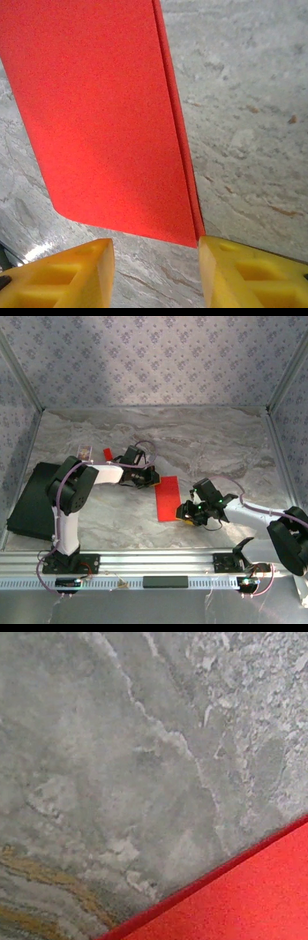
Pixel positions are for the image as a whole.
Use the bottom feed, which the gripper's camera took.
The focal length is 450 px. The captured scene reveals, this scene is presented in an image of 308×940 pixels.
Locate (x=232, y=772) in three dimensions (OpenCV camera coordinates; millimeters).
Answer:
(15, -3, 88)

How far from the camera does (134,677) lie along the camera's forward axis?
0.227 feet

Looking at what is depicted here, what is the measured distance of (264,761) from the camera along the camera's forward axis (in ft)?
0.310

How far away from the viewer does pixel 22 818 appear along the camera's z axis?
0.061 metres

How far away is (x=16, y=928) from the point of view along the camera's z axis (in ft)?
0.205

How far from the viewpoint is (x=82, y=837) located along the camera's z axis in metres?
0.067

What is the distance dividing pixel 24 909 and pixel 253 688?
0.188 feet

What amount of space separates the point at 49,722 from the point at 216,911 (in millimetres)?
51

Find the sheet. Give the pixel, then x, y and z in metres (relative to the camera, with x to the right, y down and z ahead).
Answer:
(278,897), at (0.030, 0.027, 0.105)

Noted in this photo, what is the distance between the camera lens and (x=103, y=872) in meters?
0.071

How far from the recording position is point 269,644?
0.292 ft

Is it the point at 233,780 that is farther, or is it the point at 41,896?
the point at 233,780

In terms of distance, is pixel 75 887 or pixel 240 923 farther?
pixel 240 923

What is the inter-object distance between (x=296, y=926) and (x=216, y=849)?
0.143 feet

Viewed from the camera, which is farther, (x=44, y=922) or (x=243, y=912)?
(x=243, y=912)

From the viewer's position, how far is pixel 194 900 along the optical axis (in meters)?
0.085

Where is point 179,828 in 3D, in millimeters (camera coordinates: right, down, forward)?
(5, 8, 81)

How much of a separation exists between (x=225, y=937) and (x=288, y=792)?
1.40 inches
